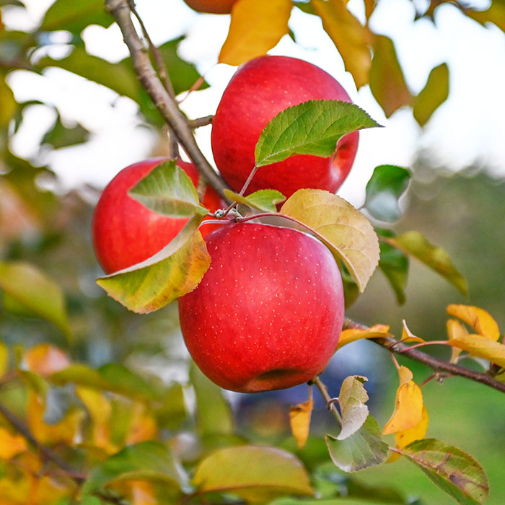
Would the apple on branch near [264, 309] go between two walls 2 inches apart? (yes/no)
no
Say the depth of the orange-yellow leaf near [405, 405].
17.9 inches
How far into the scene is the green leaf near [309, 129], counting from the camera?
16.6 inches
